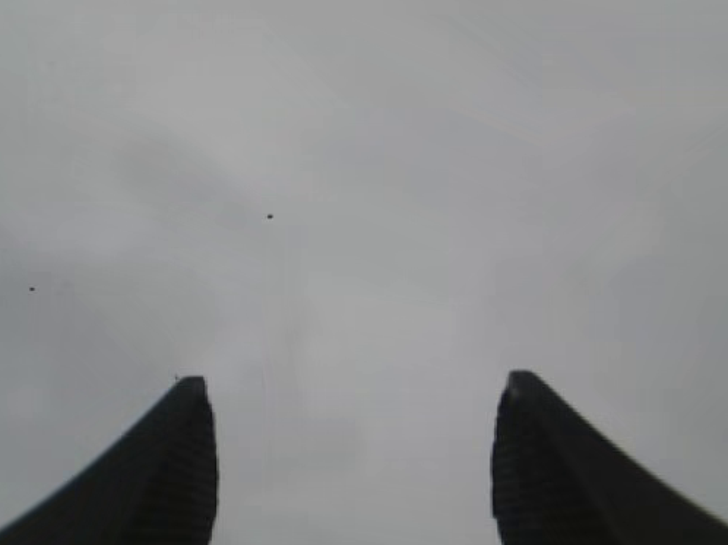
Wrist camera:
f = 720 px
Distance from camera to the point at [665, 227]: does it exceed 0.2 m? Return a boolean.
true
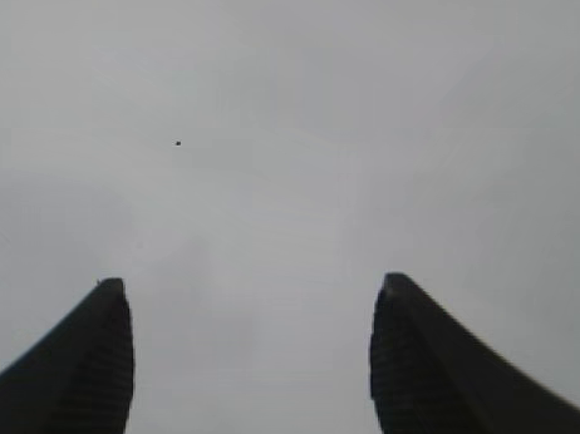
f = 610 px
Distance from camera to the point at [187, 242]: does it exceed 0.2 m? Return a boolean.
true
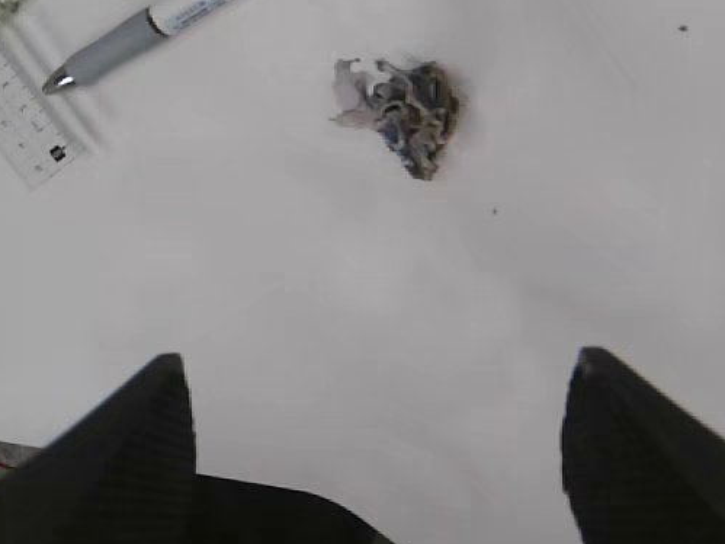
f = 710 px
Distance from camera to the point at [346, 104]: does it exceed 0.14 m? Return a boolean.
true
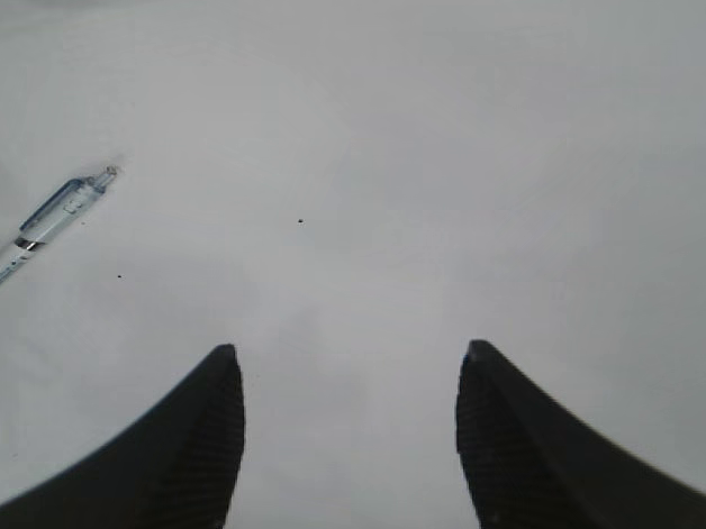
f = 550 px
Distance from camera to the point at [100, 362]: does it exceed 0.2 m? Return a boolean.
true
